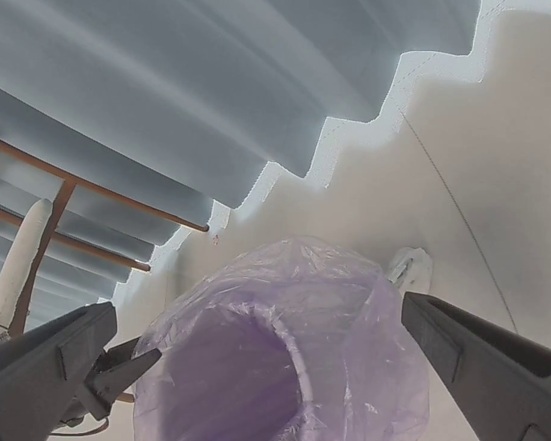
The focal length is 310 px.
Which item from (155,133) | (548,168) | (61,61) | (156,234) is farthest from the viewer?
(156,234)

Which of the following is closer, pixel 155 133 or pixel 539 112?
pixel 539 112

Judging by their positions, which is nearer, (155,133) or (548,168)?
(548,168)

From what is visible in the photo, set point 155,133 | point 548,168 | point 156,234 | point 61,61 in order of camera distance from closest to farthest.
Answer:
1. point 548,168
2. point 61,61
3. point 155,133
4. point 156,234

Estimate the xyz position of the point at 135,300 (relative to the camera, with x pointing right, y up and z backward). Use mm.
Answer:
(-475, -289, -1021)

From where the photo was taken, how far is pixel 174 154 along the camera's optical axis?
604mm

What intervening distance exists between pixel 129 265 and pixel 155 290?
12.0cm

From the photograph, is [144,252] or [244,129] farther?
[144,252]

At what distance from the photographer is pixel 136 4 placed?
33.8 cm

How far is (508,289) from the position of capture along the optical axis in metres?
0.333

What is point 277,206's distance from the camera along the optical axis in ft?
2.239

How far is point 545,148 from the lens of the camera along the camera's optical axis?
31.5 cm

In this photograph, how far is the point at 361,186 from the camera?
53.3cm

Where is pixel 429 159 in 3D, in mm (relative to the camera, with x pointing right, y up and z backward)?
(241, 88, -447)

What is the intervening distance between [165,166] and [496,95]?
1.983 ft

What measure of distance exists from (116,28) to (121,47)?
0.089 ft

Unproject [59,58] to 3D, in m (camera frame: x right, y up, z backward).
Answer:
(-0.373, 0.259, -0.409)

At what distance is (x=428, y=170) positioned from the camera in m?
0.445

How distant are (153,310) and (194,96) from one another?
28.74 inches

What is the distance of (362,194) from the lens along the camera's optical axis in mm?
527

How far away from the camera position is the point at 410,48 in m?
0.482

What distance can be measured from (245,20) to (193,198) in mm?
489

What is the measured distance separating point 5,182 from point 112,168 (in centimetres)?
34.2
